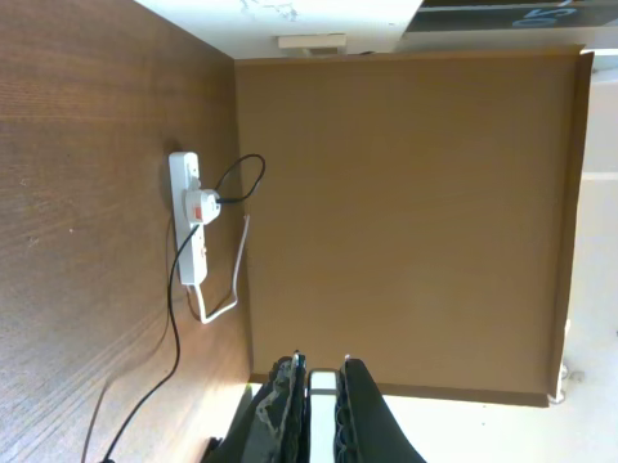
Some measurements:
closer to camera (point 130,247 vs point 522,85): Point 130,247
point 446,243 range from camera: 38.9 inches
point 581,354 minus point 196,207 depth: 77.9 inches
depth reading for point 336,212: 40.0 inches
